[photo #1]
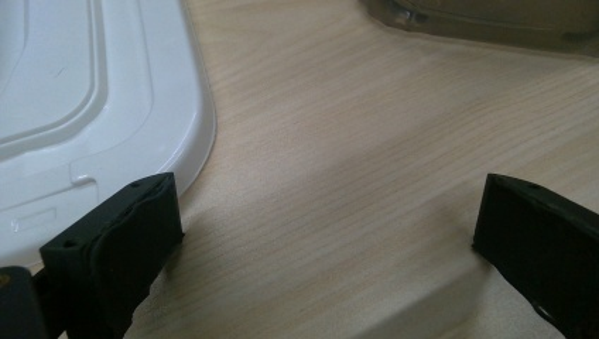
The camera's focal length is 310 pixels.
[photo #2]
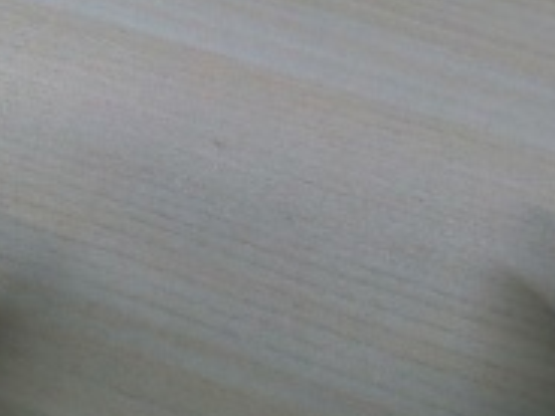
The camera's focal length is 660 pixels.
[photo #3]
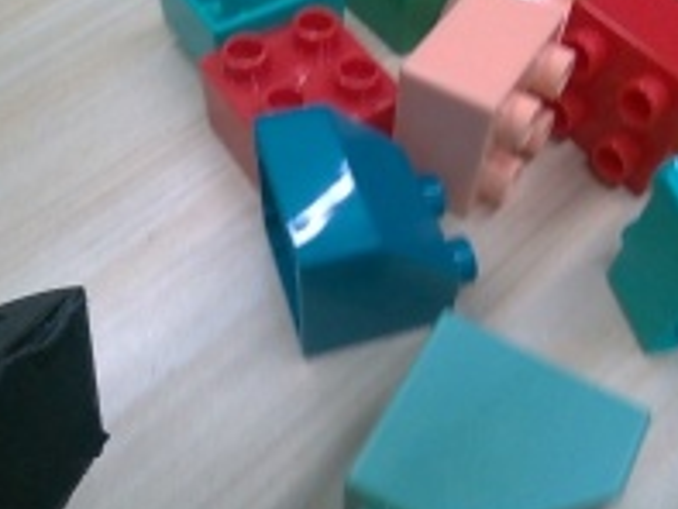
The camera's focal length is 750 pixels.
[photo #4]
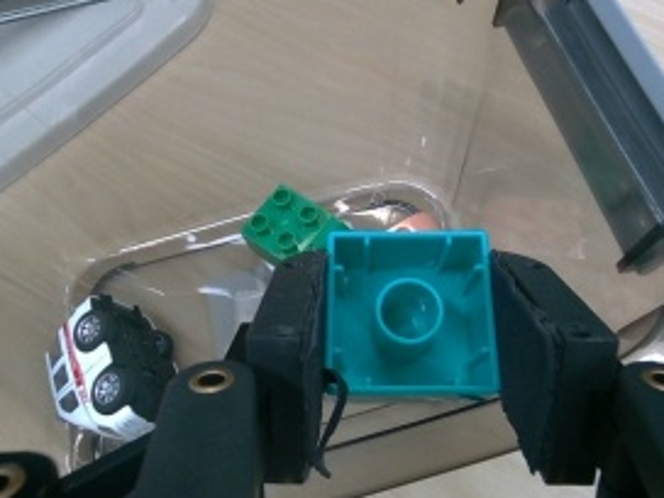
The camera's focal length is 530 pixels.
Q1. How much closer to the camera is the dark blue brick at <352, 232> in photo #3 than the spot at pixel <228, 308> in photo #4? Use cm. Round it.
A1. 14 cm

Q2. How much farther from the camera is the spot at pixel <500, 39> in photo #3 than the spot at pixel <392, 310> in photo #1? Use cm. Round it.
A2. 5 cm

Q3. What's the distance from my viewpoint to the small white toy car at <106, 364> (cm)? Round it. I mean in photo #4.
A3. about 20 cm

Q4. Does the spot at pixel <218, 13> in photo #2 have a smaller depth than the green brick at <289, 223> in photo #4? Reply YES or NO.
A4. YES

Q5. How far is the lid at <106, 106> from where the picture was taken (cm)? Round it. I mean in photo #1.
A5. about 11 cm

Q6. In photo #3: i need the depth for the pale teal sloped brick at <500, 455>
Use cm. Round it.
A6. about 9 cm

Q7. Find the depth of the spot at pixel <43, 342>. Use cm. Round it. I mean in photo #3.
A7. about 8 cm

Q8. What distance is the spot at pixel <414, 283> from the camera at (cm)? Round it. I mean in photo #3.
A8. about 13 cm

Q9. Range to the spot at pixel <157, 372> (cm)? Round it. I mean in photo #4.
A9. about 22 cm

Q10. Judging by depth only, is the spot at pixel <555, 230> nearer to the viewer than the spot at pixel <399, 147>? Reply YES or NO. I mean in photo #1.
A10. YES

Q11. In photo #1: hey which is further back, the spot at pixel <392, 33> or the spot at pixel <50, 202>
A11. the spot at pixel <392, 33>

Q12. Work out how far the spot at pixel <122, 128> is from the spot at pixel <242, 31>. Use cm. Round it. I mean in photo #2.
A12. about 3 cm

